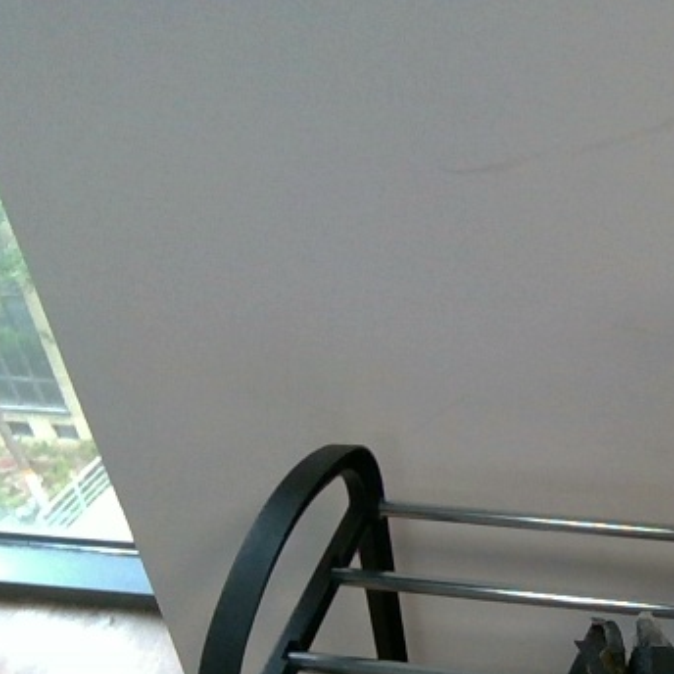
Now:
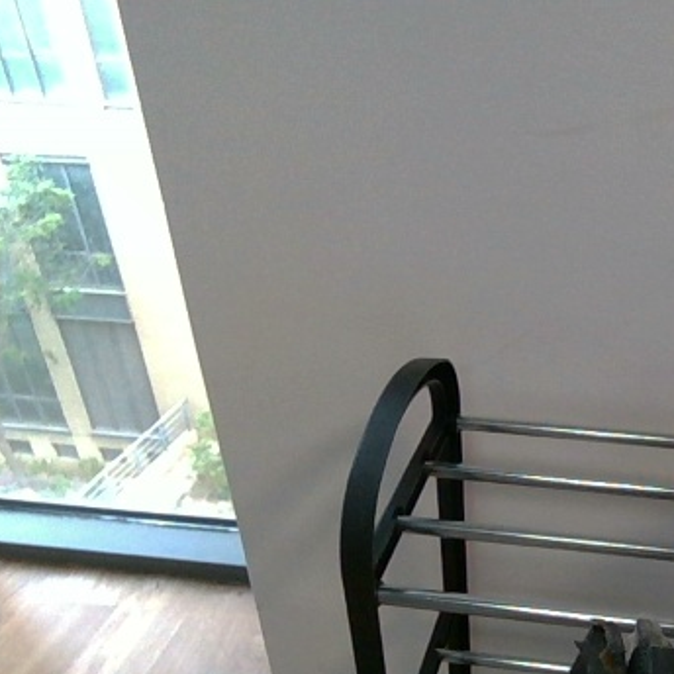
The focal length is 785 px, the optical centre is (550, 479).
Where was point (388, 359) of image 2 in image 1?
[302, 433]
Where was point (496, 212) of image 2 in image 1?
[414, 267]
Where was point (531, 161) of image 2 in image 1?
[452, 208]
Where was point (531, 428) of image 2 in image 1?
[468, 514]
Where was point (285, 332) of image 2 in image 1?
[180, 403]
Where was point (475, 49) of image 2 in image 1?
[373, 76]
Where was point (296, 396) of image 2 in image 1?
[201, 472]
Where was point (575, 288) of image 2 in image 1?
[513, 353]
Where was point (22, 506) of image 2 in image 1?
out of view
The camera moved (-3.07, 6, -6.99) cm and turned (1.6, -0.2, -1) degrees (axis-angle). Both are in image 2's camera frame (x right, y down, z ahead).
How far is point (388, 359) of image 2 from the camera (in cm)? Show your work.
In image 1: (302, 433)
Lens distortion: small
Without the rotation = (302, 433) rotated by (-1.6, 0.2, 1) degrees = (306, 451)
Parallax in y = 451 - 359 = 92 px
Pixels from centre = 451 - 479 = -28 px
Depth = (focal length * move down - pixels from centre * move ahead) / parallax = (785 * 6 - (-28) * (-6.99)) / 92 = (4710 - 195.72) / 92 = 4514.28 / 92 = 49.1 cm
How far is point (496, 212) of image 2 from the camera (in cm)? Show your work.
In image 1: (414, 267)
Lens distortion: small
Without the rotation = (414, 267) rotated by (-1.6, 0.2, 1) degrees = (421, 288)
Parallax in y = 288 - 212 = 76 px
Pixels from centre = 288 - 479 = -191 px
Depth = (focal length * move down - pixels from centre * move ahead) / parallax = (785 * 6 - (-191) * (-6.99)) / 76 = (4710 - 1335.09) / 76 = 3374.91 / 76 = 44.4 cm
